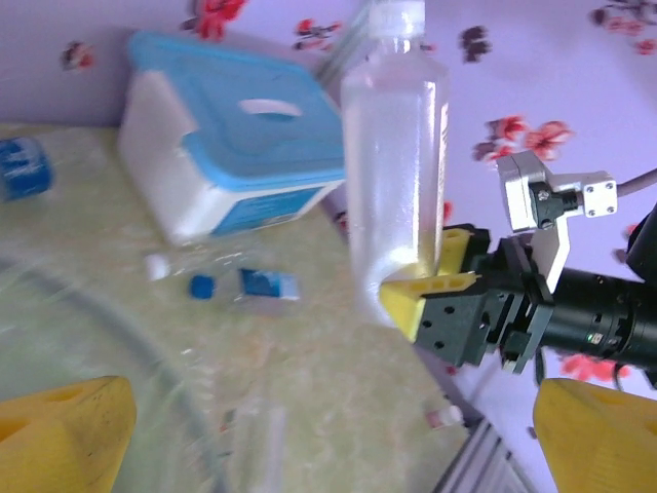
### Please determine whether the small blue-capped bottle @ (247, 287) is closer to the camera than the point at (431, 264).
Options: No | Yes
No

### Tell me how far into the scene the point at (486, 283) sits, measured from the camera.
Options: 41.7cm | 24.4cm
24.4cm

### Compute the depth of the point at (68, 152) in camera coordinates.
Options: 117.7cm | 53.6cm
53.6cm

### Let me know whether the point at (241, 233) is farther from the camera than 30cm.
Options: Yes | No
Yes

